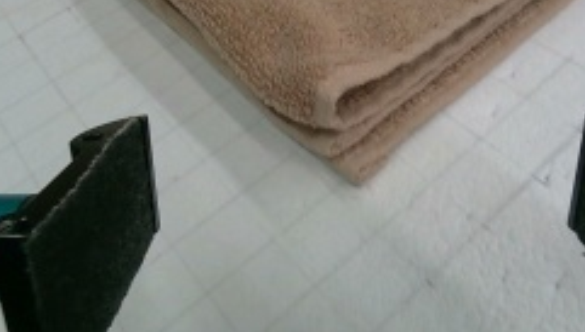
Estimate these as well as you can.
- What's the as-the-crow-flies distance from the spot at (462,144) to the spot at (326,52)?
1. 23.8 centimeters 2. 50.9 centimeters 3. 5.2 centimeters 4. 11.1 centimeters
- 3
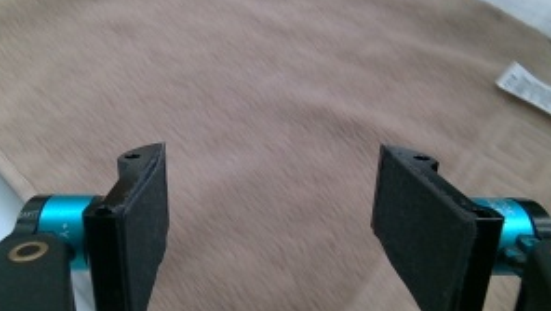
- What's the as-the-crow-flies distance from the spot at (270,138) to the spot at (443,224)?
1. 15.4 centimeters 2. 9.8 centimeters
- 1
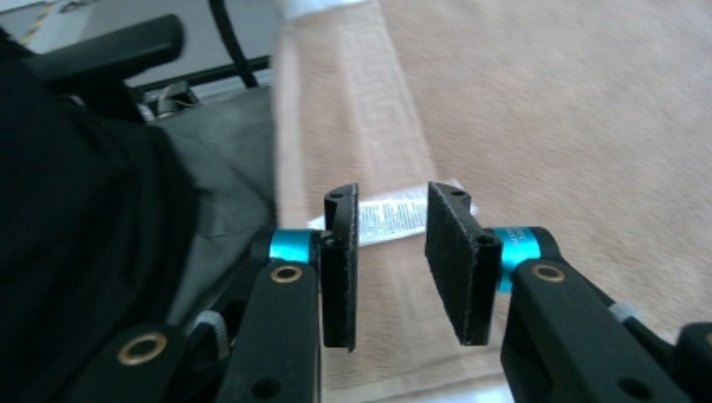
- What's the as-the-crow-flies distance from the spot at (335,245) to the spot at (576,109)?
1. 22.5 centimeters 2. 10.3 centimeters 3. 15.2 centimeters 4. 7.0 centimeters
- 1
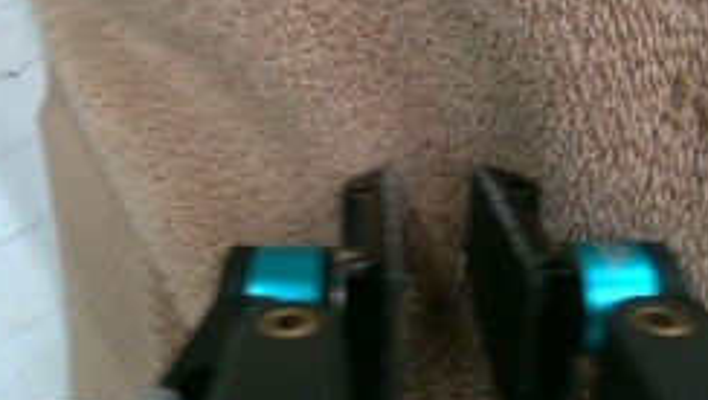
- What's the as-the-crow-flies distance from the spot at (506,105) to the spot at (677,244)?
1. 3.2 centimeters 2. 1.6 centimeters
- 1
